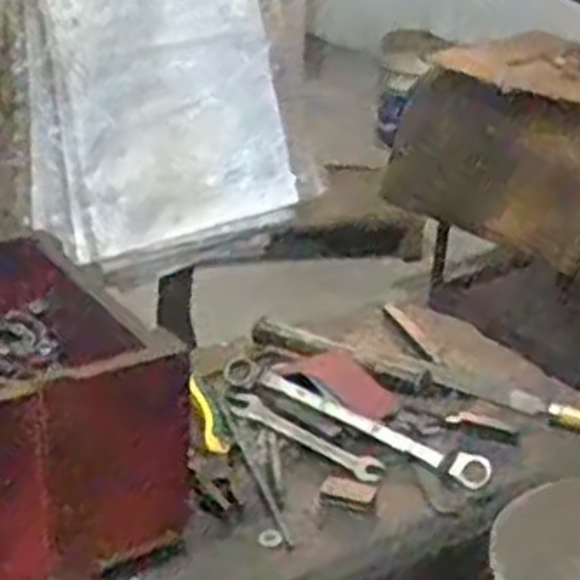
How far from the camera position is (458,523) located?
2.634 feet

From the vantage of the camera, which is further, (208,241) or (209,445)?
(208,241)

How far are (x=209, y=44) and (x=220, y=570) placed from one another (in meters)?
0.508

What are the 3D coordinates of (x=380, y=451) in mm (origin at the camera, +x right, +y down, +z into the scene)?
(73, 131, 848)

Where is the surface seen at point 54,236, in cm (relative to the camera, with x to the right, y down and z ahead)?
(-20.1, -4.6, 89.0)

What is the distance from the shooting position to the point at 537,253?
1057 millimetres

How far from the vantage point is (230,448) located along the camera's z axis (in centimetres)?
84.2

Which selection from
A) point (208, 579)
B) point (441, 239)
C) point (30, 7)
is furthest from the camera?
point (441, 239)

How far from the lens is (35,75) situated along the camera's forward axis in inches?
35.15

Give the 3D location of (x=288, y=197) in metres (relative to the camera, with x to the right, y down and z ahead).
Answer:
(-0.002, -0.089, 0.999)

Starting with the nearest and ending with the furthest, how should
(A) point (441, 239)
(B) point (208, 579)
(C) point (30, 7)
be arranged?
1. (B) point (208, 579)
2. (C) point (30, 7)
3. (A) point (441, 239)

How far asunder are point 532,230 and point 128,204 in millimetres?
400

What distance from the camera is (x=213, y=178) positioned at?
38.55 inches

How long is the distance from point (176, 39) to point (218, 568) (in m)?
0.501

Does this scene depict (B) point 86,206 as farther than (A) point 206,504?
Yes

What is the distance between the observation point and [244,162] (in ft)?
3.276

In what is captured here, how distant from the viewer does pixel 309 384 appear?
0.911m

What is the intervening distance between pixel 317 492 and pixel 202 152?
1.147 feet

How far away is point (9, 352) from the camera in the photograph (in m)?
0.800

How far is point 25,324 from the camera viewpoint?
819 millimetres

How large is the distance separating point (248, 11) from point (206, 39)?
5.3 cm

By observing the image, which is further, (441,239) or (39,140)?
(441,239)

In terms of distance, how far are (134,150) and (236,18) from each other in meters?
0.179
